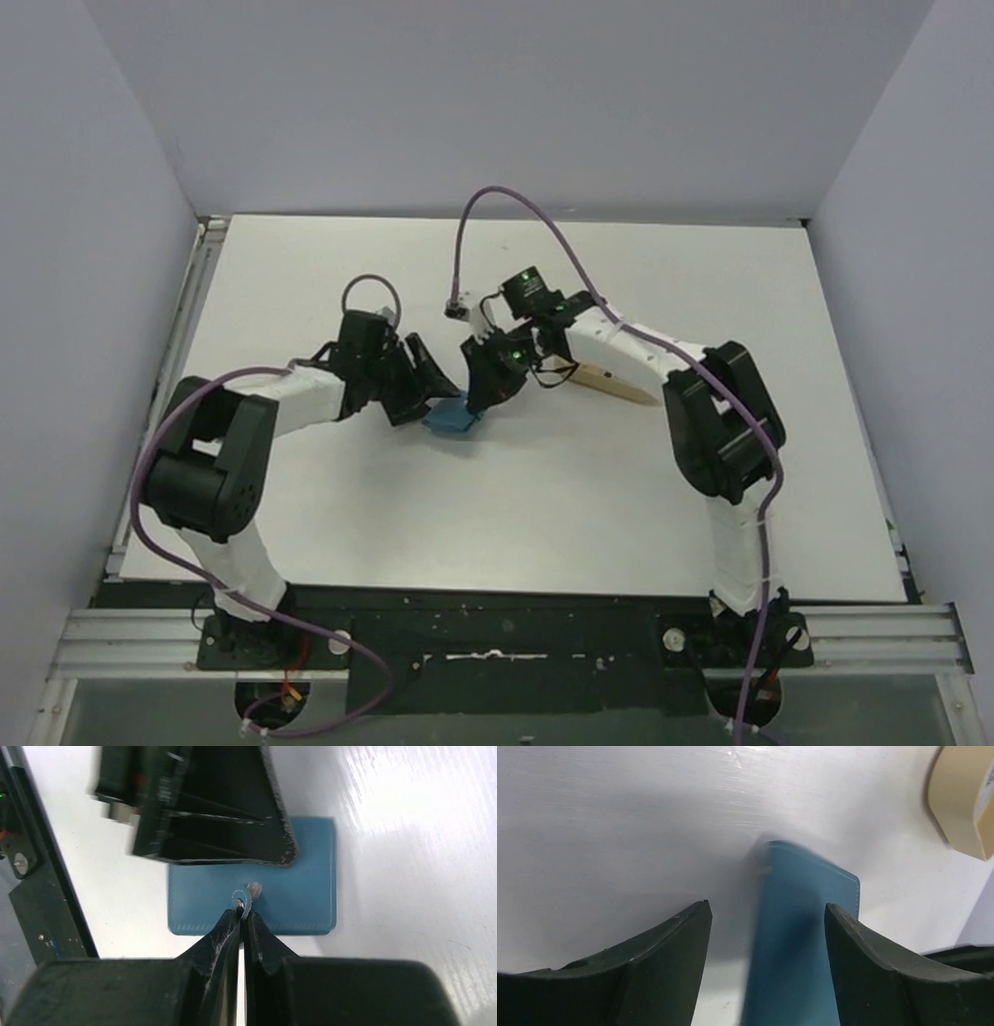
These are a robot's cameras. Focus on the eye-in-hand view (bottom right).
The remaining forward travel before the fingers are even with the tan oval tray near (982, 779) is 11.5 cm.
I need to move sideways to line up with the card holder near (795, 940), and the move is 1.4 cm right.
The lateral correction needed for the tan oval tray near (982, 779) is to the right.
